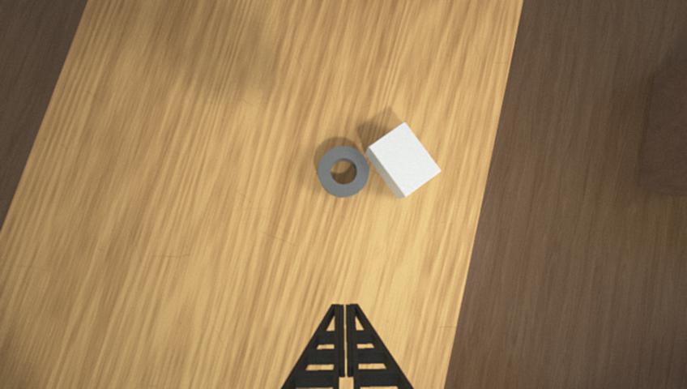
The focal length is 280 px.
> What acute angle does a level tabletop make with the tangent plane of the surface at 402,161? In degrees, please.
0
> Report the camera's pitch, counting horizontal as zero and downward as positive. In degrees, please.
84
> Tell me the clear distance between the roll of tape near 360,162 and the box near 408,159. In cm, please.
0.7
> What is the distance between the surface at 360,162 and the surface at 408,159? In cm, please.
5.6
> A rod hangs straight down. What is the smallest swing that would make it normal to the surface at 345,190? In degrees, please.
0
